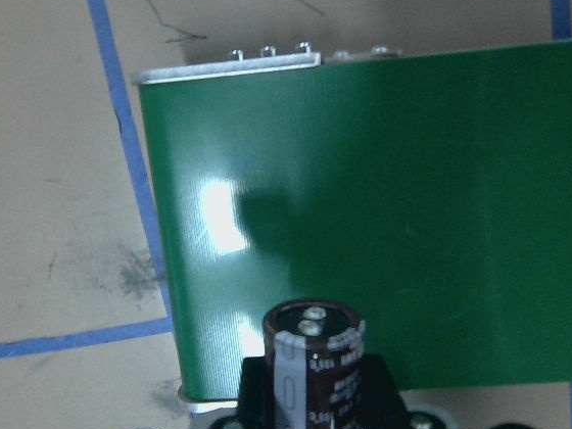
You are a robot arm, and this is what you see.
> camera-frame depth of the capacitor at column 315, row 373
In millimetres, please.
Roughly 125 millimetres.
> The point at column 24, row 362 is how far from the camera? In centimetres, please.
I'd say 32 centimetres.
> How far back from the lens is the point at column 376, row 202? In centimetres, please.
Estimated at 20 centimetres.
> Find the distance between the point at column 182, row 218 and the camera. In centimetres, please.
Close to 21 centimetres.
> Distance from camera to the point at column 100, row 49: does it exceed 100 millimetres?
Yes
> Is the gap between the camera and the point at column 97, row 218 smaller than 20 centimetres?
No
